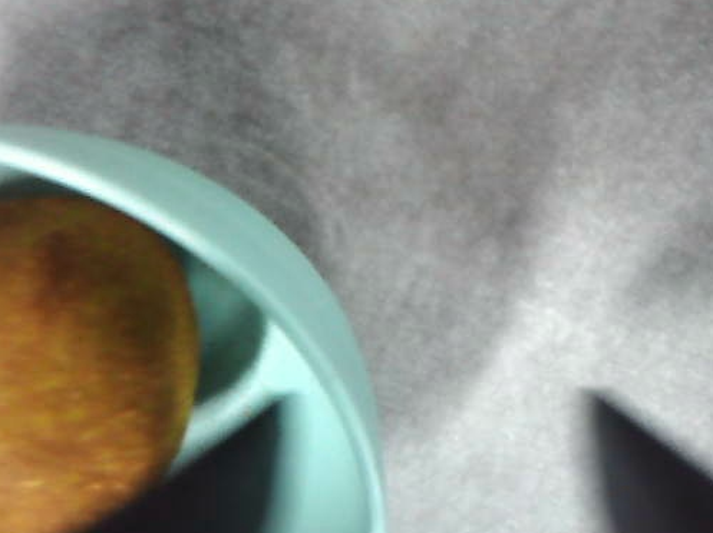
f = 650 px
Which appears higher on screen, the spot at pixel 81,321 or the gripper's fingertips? the spot at pixel 81,321
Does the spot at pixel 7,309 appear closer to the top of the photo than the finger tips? yes
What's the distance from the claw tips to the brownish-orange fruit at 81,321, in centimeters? 6.4 cm
